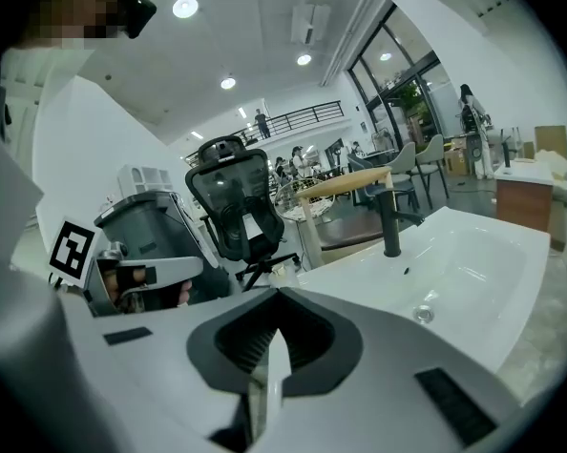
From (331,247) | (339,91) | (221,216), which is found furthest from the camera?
(339,91)

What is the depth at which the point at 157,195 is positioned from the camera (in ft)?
2.457

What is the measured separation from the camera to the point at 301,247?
1.531 m

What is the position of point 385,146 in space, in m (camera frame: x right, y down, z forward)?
(3.231, -2.481, 3.624)

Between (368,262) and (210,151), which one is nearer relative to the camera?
(368,262)

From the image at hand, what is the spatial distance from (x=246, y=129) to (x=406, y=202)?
17.710 ft

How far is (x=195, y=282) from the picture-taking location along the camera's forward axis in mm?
879

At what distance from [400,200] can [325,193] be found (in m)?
1.564

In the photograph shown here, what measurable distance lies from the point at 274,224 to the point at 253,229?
0.566 feet

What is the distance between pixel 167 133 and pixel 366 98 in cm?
736.9

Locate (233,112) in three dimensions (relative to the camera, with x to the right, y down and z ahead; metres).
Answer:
(-1.852, -4.236, 4.267)

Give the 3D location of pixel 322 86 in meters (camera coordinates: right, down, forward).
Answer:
(1.553, -5.432, 4.094)

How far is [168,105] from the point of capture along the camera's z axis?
10.423 ft

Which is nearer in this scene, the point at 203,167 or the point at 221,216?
the point at 203,167

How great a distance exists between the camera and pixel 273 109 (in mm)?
4588

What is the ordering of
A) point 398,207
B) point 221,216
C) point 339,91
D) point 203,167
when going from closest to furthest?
point 203,167 → point 221,216 → point 398,207 → point 339,91

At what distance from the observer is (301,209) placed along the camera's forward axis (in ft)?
4.222

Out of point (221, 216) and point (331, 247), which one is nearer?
point (331, 247)

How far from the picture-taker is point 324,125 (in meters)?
4.576

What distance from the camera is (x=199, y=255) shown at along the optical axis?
3.427 feet

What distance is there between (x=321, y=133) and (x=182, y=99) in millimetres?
5182

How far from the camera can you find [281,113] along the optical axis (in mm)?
4690

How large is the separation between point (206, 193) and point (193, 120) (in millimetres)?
5658
